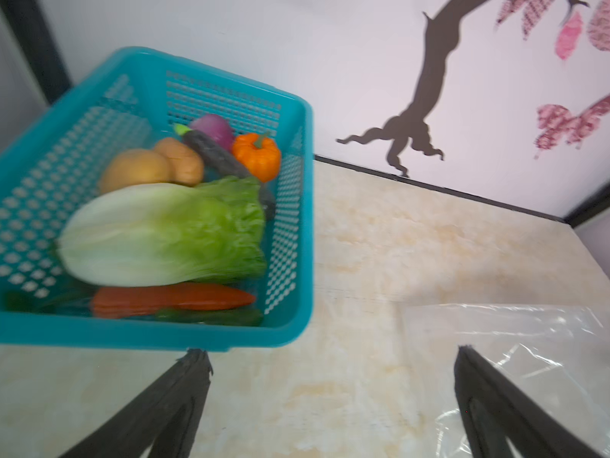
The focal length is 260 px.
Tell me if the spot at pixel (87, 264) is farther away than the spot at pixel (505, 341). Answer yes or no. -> No.
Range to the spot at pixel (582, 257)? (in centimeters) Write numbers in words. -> Fifty-six centimetres.
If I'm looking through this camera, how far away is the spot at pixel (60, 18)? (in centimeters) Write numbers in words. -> Thirty-eight centimetres.
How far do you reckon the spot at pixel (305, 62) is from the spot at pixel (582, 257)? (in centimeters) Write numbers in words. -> Seventy-six centimetres.
